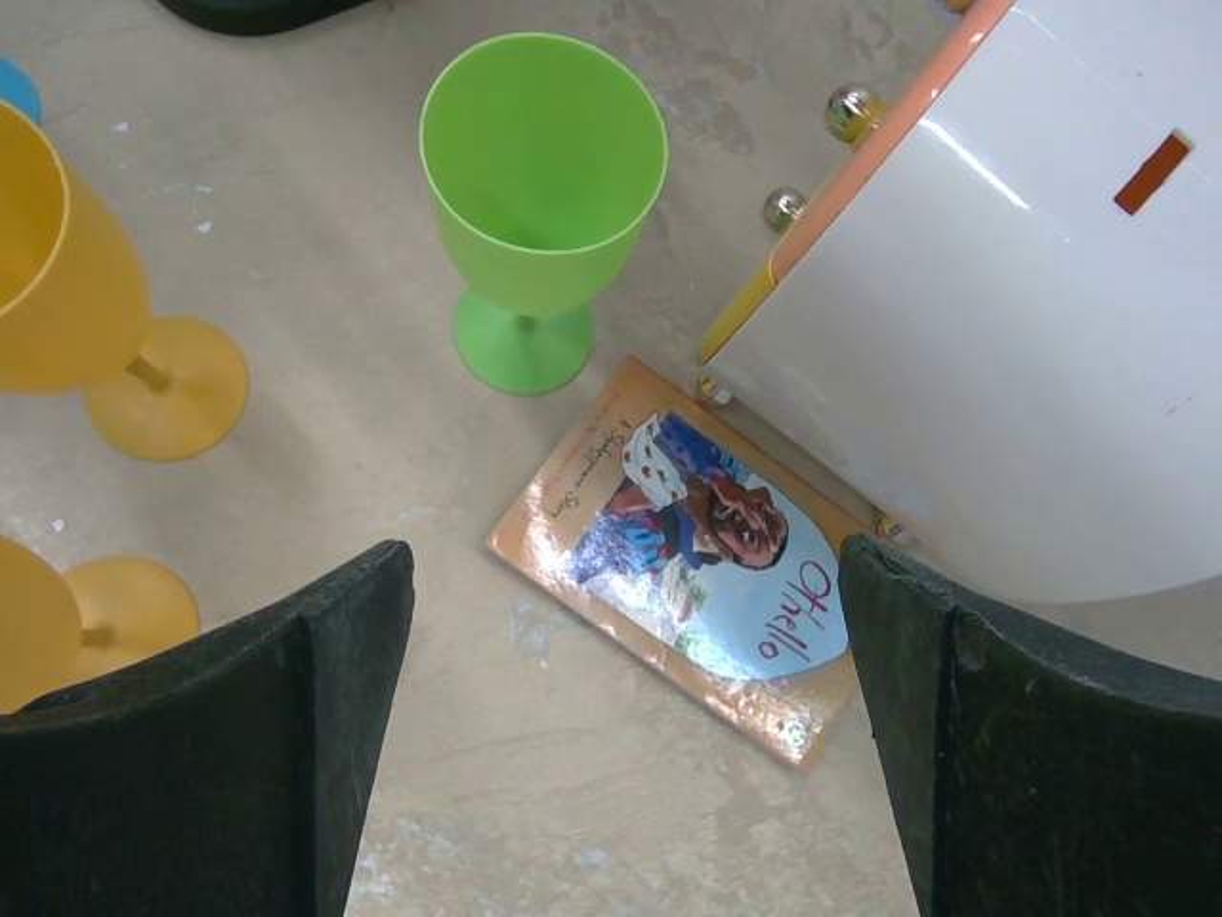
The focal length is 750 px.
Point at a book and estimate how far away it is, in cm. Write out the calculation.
Location: (690, 545)
Opposite edges: (641, 661), (782, 468)
Apparent span = √((782 − 641)² + (661 − 468)²) = 239 px
Actual span ≈ 12.9 cm
Distance from the camera = focal length × actual span ÷ apparent span = 750 × 12.9 ÷ 239 = 40.5 cm
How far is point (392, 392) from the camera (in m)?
0.39
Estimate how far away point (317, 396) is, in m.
0.38
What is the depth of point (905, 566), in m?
0.12
